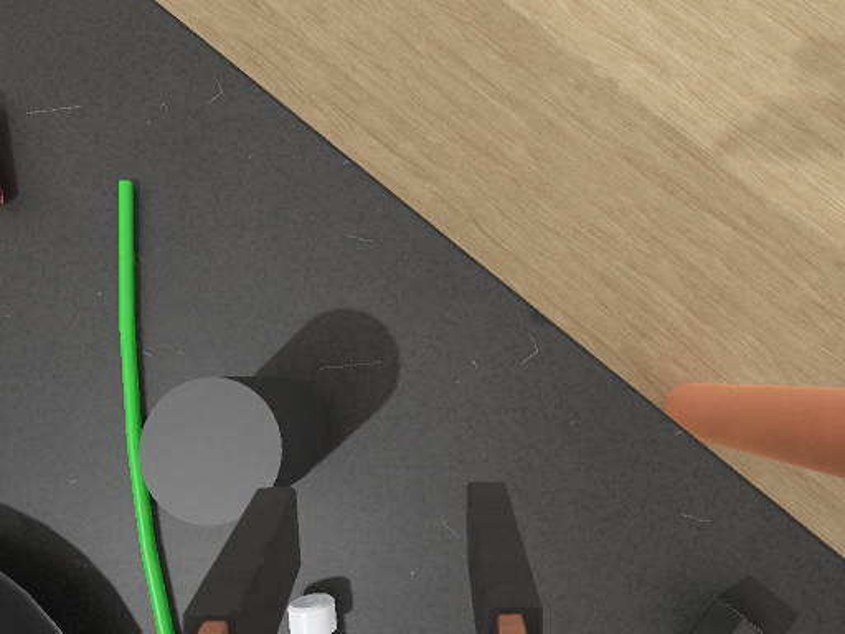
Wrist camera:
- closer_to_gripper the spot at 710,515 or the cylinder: the cylinder
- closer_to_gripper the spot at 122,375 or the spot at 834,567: the spot at 122,375
